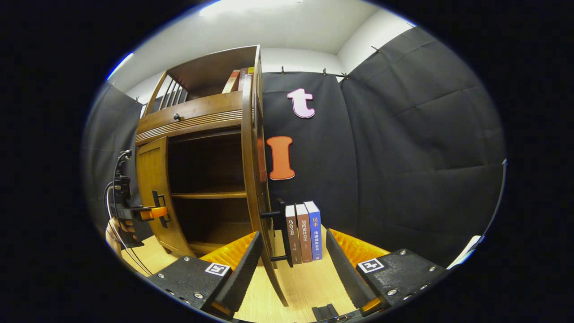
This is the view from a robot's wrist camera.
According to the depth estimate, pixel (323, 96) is 1019 millimeters from the camera.
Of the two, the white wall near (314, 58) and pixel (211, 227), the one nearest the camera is pixel (211, 227).
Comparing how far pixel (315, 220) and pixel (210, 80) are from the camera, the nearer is pixel (315, 220).
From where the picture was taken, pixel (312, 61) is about 1273 millimeters away.
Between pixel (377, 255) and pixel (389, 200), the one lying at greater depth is pixel (389, 200).
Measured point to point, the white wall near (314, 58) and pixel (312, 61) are 135 millimeters apart.
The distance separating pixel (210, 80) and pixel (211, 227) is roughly 1061 millimeters.
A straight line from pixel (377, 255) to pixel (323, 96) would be 1204 millimeters long.
